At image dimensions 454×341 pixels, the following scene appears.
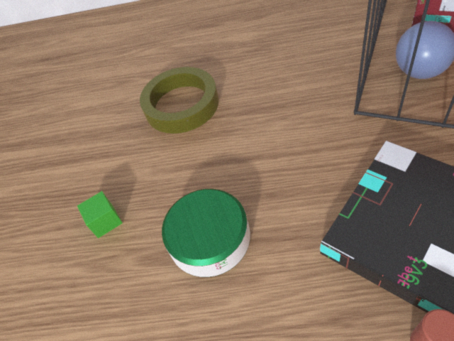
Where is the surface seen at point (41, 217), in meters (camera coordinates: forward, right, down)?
(0.463, -0.218, 0.055)

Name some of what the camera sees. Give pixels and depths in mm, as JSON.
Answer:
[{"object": "can", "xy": [206, 232], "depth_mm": 374}]

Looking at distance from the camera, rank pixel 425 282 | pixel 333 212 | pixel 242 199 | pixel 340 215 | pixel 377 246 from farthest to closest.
pixel 242 199, pixel 333 212, pixel 340 215, pixel 377 246, pixel 425 282

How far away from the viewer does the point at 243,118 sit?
1.659 feet

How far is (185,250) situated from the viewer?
14.43 inches

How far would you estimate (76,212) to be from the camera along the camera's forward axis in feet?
1.503

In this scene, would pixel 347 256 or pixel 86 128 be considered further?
pixel 86 128

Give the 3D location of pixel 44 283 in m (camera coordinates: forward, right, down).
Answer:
(0.410, -0.190, 0.117)

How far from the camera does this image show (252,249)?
1.293 ft

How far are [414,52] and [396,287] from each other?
0.224m

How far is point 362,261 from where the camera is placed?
0.345m

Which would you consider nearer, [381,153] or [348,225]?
[348,225]

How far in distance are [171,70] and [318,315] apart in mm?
371

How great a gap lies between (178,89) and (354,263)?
34.1 centimetres

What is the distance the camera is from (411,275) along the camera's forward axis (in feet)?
1.085

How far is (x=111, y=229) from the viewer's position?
0.435 m

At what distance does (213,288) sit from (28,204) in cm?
25.9

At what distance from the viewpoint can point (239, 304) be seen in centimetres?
36.3
